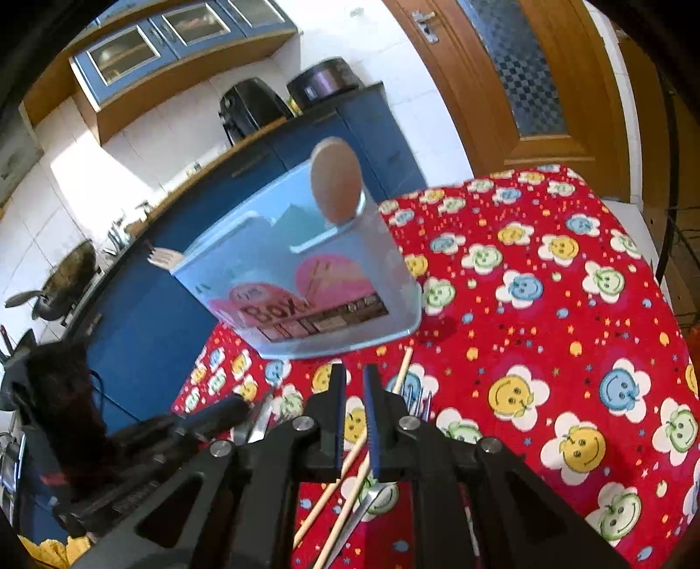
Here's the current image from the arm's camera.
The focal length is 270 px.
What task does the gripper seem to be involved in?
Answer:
It seems to be gathering utensils from the table to put into the plastic box.
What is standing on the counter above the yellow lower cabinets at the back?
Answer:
The lower cabinets are blue, not yellow, and two dark appliances stand on the counter above them.
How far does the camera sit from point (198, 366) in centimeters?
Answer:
around 37.4 centimeters
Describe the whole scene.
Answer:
A gripper reaches over a table in a kitchen, where a bluish see-through plastic box holds wooden utensils and more utensils lie on the patterned cloth. Behind the table are cabinets, a counter with dark appliances, and white tiled walls. A brown door with a patterned panel stands in the background.
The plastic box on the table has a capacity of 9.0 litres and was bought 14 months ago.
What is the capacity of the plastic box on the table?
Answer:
The plastic box has a capacity of 9.0 litres.
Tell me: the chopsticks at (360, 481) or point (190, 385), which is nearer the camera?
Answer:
the chopsticks at (360, 481)
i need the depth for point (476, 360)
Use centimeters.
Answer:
around 16.4 centimeters
